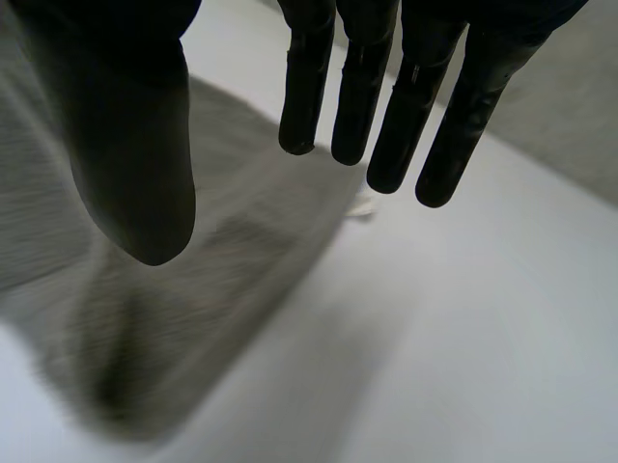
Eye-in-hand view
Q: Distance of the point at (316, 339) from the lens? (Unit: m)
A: The camera is 0.247 m from the point at (316, 339).
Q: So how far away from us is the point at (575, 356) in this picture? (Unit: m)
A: The camera is 0.301 m from the point at (575, 356).
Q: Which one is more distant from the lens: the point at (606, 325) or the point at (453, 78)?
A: The point at (453, 78), by depth.
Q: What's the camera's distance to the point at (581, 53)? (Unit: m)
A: Roughly 0.555 m.
